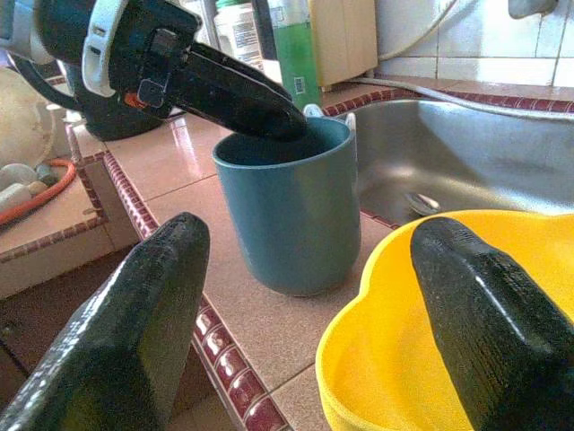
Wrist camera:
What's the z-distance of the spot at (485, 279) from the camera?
I'd say 6.7 centimeters.

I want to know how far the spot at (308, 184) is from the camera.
It's 17.8 centimeters away.

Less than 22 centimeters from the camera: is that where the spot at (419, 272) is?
yes

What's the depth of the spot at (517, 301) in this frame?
Estimated at 6.2 centimeters.

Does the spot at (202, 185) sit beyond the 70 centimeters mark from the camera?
no

